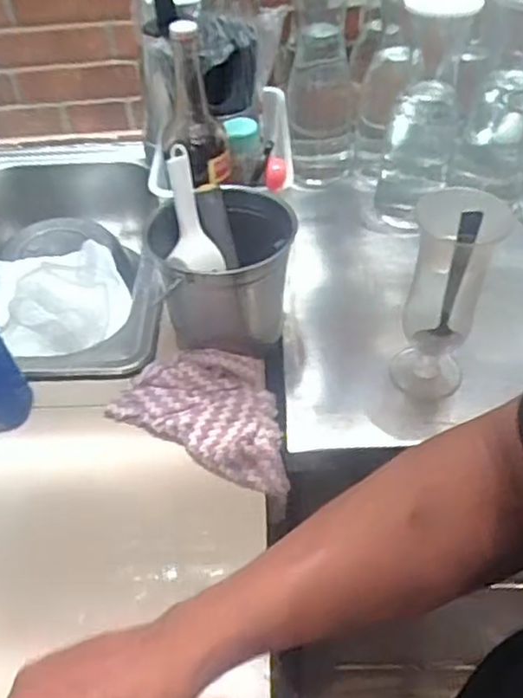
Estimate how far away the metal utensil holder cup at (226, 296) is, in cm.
73.1
